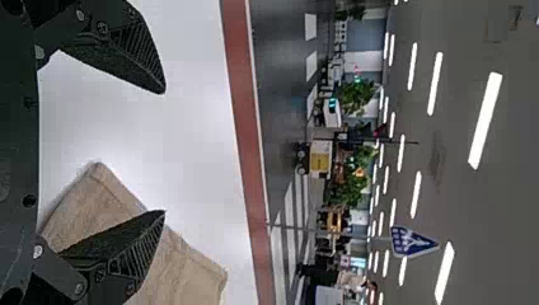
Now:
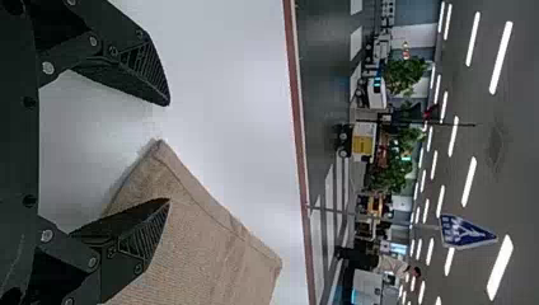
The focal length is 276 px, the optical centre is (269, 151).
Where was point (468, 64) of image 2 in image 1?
[409, 88]
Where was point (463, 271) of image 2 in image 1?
[414, 280]
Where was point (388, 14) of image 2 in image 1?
[340, 41]
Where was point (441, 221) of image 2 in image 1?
[391, 233]
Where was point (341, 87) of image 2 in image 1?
[298, 107]
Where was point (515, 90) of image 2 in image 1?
[448, 112]
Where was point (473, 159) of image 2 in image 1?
[418, 174]
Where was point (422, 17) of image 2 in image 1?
[370, 44]
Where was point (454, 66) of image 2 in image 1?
[399, 89]
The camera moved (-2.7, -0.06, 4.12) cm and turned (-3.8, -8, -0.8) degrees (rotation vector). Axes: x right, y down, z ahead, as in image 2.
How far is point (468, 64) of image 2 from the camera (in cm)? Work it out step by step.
Same point in image 1: (409, 88)
Lens distortion: small
Corrected for the turn = (409, 88) rotated by (3.8, 8, 0.8) degrees = (466, 64)
Disparity in x = 466 − 468 = -2 px, too small to triangulate
Estimated depth ≈ 701.1 cm
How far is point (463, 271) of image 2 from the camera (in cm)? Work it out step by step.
Same point in image 1: (414, 280)
Lens distortion: small
Corrected for the turn = (414, 280) rotated by (3.8, 8, 0.8) degrees = (460, 271)
Disparity in x = 460 − 463 = -3 px, too small to triangulate
Estimated depth ≈ 542.9 cm
